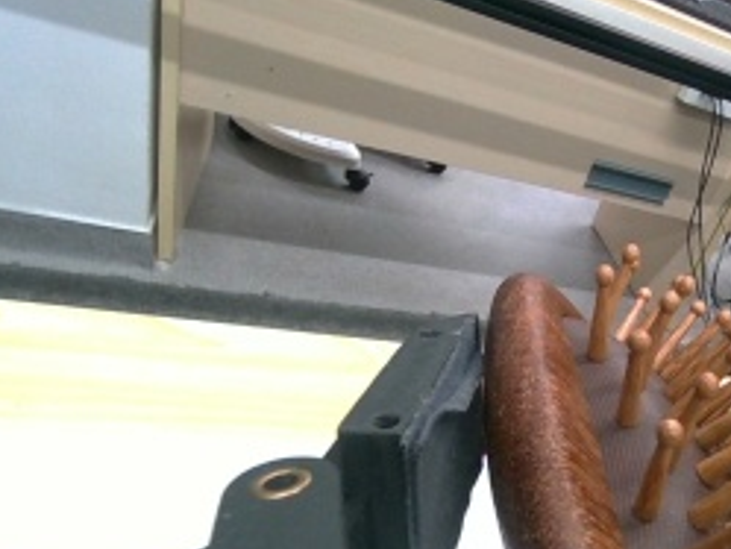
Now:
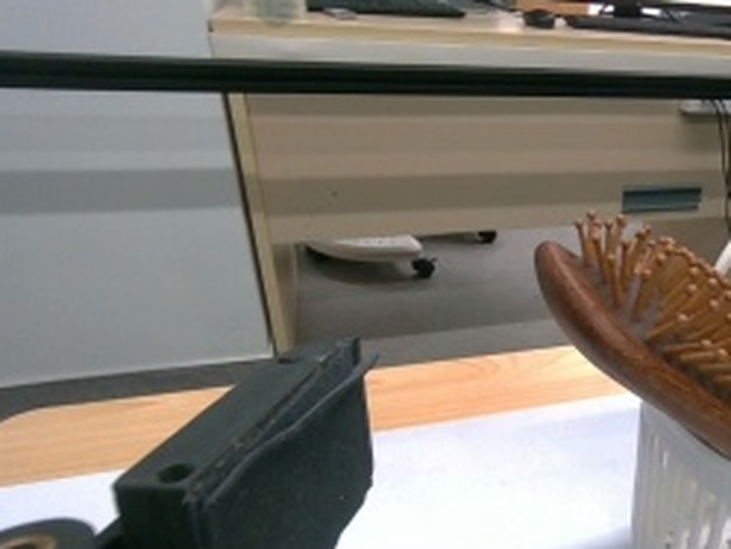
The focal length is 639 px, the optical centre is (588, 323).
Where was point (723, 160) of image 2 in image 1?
[704, 162]
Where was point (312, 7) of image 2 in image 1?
out of view
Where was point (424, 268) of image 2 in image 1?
[357, 181]
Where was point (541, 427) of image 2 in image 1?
hidden
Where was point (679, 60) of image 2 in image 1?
[691, 43]
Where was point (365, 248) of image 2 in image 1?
[297, 140]
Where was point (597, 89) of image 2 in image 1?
[600, 45]
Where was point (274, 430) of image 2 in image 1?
on the gripper
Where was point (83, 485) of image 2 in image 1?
out of view
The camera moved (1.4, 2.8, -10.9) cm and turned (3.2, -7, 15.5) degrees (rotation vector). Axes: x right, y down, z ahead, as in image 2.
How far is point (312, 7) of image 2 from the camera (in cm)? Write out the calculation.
In image 1: out of view, so can't triangulate
Estimated depth ≈ 126.7 cm
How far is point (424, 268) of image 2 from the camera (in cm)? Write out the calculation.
In image 1: (357, 181)
Lens distortion: small
Without the rotation = (357, 181) rotated by (-3.2, 7, -15.5) degrees = (419, 276)
Parallax in y = 276 - 268 = 8 px, too small to triangulate
Estimated depth ≈ 187.4 cm
